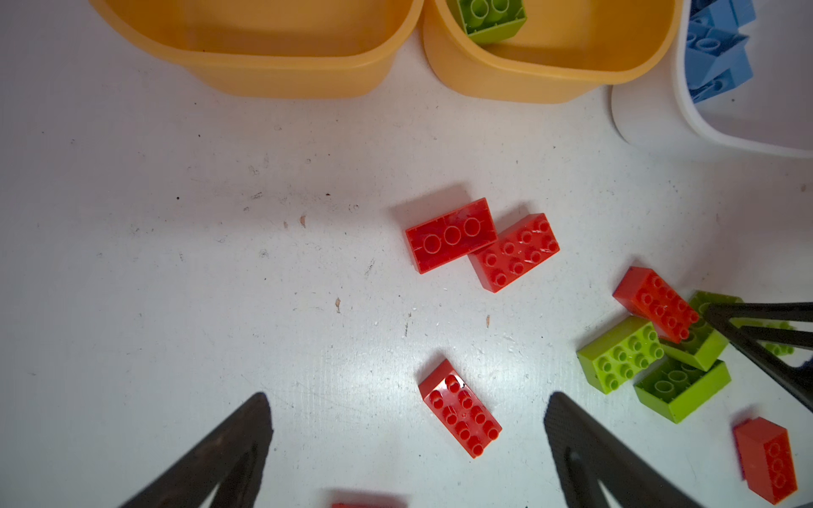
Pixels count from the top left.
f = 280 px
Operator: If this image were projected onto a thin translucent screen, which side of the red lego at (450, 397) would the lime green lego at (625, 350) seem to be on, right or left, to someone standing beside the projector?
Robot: right
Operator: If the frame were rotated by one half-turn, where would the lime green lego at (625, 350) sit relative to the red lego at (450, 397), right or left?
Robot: left
